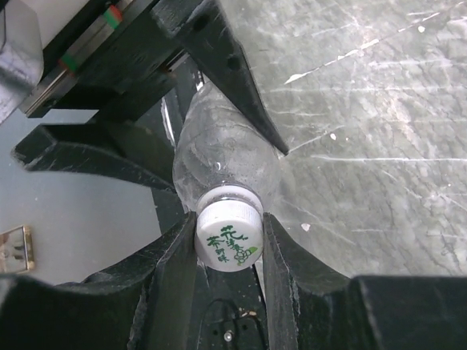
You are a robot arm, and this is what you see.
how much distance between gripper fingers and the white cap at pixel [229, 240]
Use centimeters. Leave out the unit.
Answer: 2.4
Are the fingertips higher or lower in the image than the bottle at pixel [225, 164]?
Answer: lower
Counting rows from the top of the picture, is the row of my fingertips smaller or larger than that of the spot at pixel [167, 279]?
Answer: smaller
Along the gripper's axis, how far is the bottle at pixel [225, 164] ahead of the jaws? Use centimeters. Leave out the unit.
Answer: 2.3
